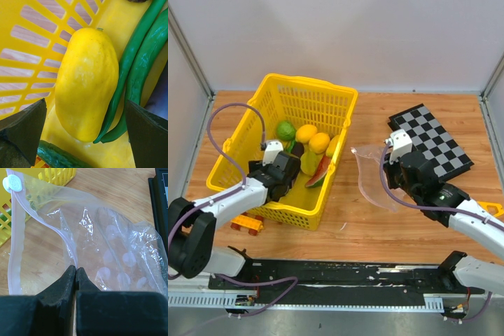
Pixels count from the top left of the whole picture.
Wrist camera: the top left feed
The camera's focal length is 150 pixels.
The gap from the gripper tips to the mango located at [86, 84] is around 0.8 in.
